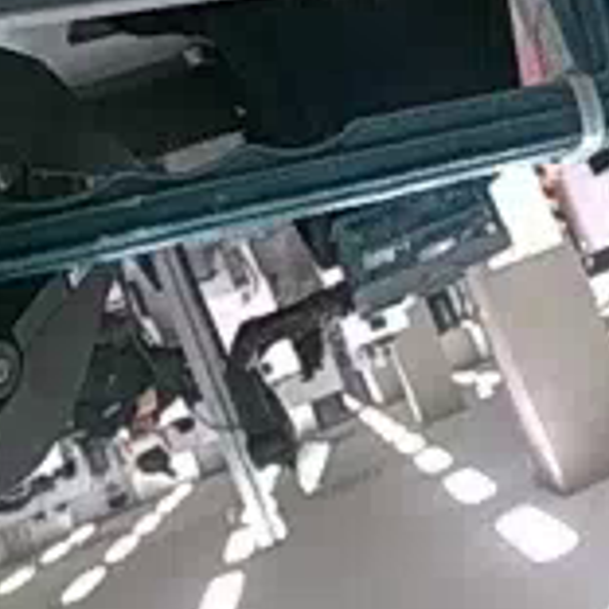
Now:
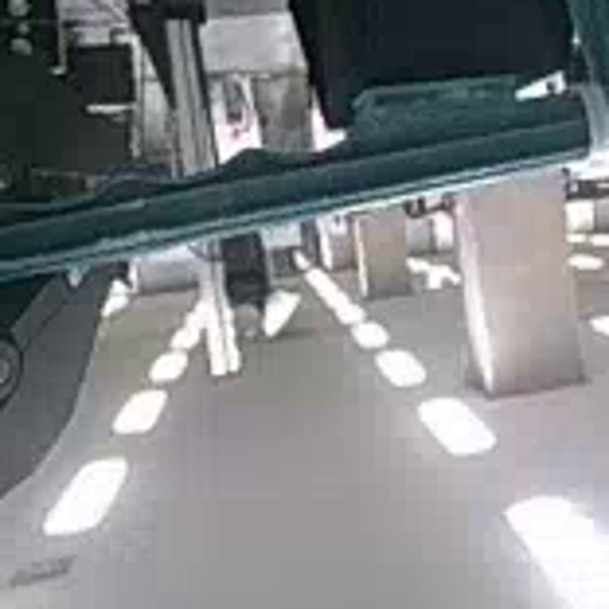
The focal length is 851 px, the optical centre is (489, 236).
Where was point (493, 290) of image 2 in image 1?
[539, 384]
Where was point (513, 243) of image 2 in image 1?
[547, 334]
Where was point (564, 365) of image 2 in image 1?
out of view
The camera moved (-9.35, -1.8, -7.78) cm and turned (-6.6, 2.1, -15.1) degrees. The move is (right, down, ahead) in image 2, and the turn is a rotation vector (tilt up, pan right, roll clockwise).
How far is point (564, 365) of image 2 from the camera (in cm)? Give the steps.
Same point in image 1: out of view, so can't triangulate
Depth by eye ≈ 625.8 cm
